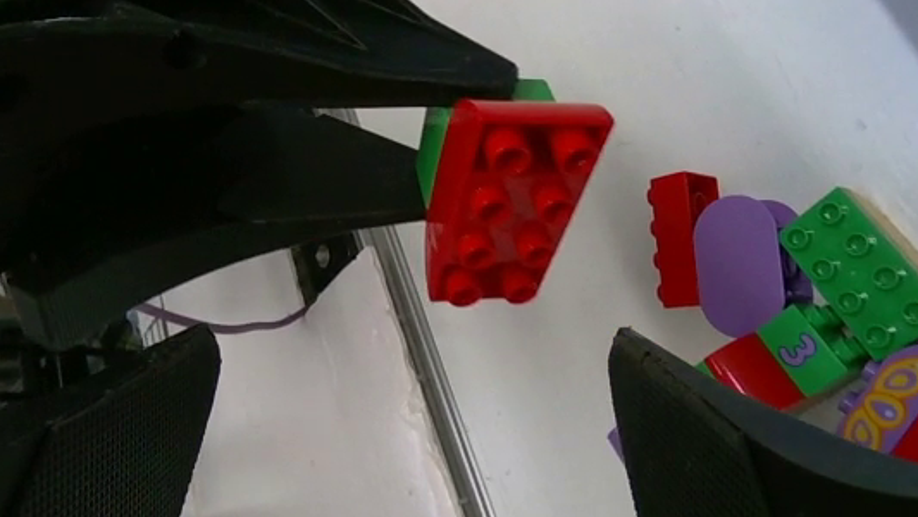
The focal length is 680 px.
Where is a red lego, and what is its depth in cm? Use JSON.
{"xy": [515, 168], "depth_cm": 14.7}
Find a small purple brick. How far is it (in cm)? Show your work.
Location: (741, 267)
Edge pixels: (698, 269), (782, 261)
Span in pixels = sqrt((782 - 698)**2 + (269 - 261)**2) = 84 px
Actual span ~ 3.6 cm
Distance from the camera = focal length * actual span / span in pixels = 680 * 3.6 / 84 = 29.1 cm
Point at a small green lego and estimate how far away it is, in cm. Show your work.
Location: (803, 336)
Edge pixels: (785, 310), (843, 383)
Span in pixels = sqrt((843 - 785)**2 + (383 - 310)**2) = 93 px
Actual span ~ 3.4 cm
Distance from the camera = focal length * actual span / span in pixels = 680 * 3.4 / 93 = 24.9 cm
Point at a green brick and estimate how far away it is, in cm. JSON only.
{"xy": [856, 262], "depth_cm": 26.1}
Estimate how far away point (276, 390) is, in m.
0.691
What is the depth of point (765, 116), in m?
0.317
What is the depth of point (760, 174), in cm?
31.8
